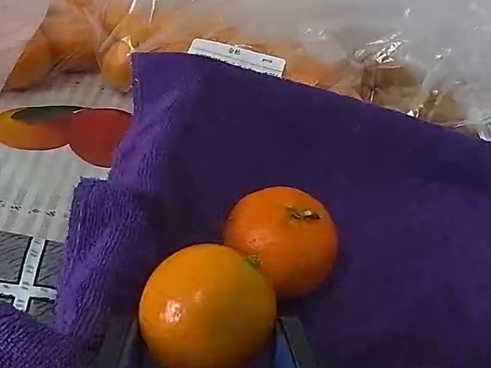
Query: Measured against the small orange at pixel (206, 312), does the purple towel at pixel (476, 265) sit left or right in the frame?
Result: right
Query: Robot gripper fingers open to 5 cm: is the small orange at pixel (206, 312) narrow enough to fit between them? True or false?
Result: true
Query: The purple towel at pixel (476, 265) is the goal; which way does the small orange at pixel (206, 312) move relative to the camera: farther or closer?
Result: farther
